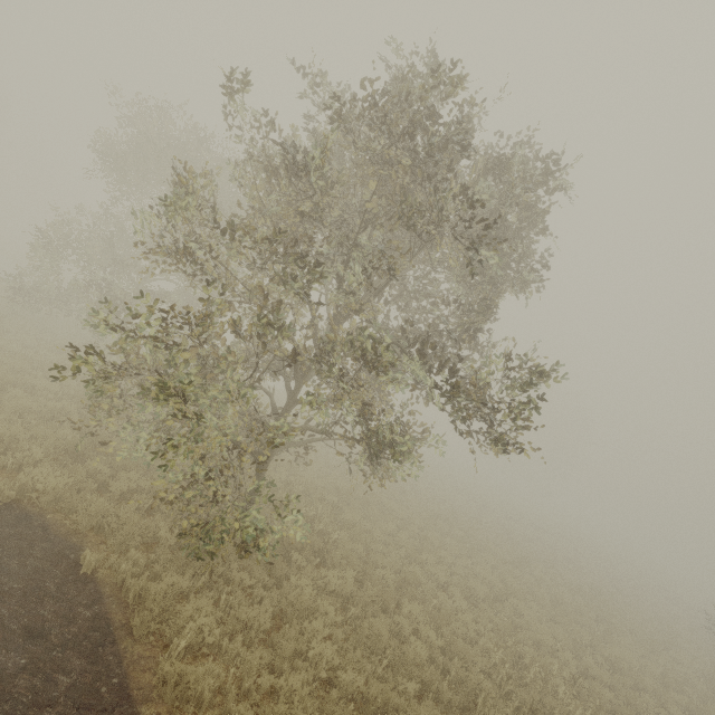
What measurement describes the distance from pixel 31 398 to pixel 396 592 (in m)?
11.4

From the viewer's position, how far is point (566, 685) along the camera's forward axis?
27.1ft

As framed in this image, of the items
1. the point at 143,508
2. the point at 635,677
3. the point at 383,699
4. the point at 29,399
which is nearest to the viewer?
the point at 383,699

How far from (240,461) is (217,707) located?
3435mm

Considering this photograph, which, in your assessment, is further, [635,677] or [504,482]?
[504,482]

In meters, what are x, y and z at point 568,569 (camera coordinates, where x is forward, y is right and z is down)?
(22.03, 12.98, 13.05)

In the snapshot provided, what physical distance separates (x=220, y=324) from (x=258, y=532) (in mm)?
3711

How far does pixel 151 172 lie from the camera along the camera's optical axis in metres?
16.5

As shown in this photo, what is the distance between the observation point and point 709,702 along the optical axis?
39.5ft

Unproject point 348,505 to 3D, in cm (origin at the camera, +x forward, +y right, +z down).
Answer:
(1440, -38, 596)

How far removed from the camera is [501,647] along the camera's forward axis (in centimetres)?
853

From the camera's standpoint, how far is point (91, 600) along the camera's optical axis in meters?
5.56

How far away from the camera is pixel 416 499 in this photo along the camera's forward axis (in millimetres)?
18484

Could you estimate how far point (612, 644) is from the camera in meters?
13.1

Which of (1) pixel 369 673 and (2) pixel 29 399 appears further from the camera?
(2) pixel 29 399

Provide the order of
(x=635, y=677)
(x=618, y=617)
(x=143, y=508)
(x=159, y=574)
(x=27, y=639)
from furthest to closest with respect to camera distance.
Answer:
(x=618, y=617) → (x=635, y=677) → (x=143, y=508) → (x=159, y=574) → (x=27, y=639)

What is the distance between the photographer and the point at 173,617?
535 centimetres

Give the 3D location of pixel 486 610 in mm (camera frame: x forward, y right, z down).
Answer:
(10828, 3908, 7664)

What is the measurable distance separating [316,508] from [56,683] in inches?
321

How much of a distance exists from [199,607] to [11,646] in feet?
7.30

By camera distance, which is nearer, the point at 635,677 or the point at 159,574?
the point at 159,574
